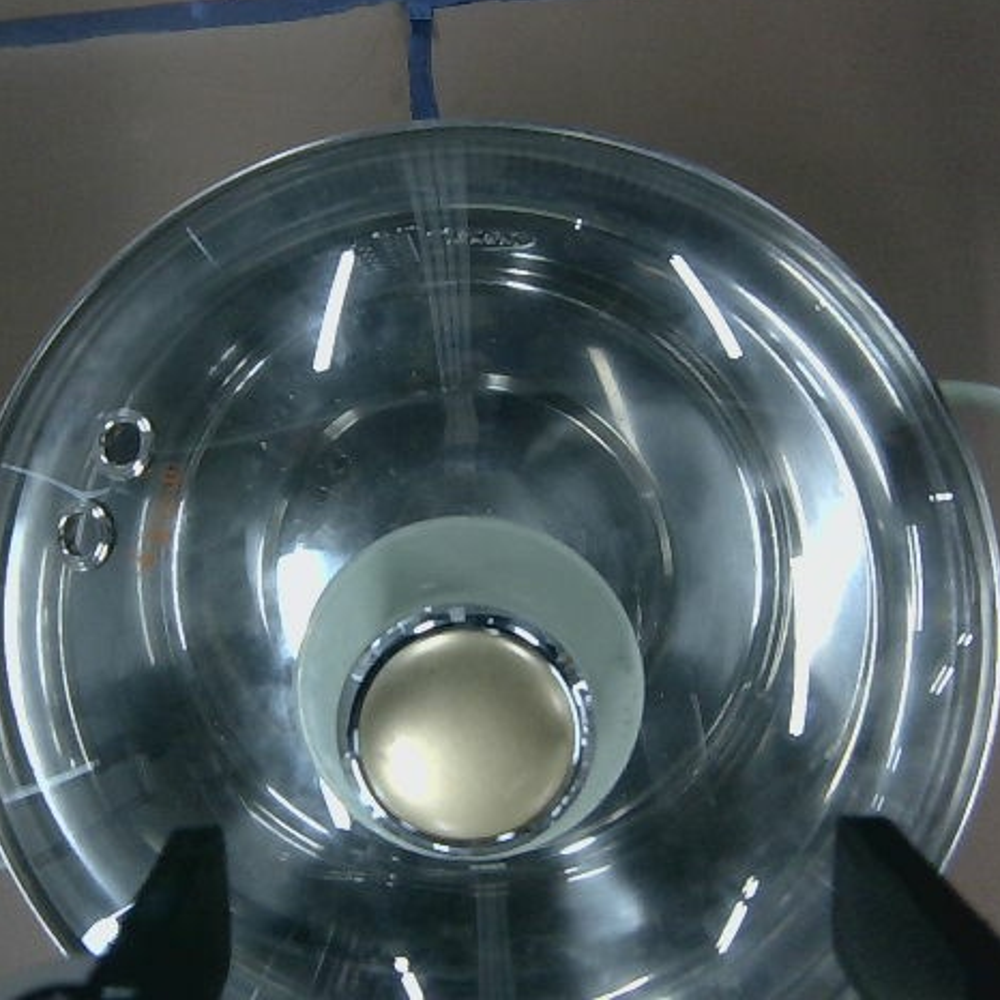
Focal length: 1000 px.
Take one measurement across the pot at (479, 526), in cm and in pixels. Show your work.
Physical size: about 24.0 cm
Edges: (23, 378), (954, 843)
Size in pixels = sqrt((954 - 23)^2 + (843 - 378)^2) = 1041 px
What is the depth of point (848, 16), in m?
0.346
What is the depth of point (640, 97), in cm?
35.0
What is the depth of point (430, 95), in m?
0.353
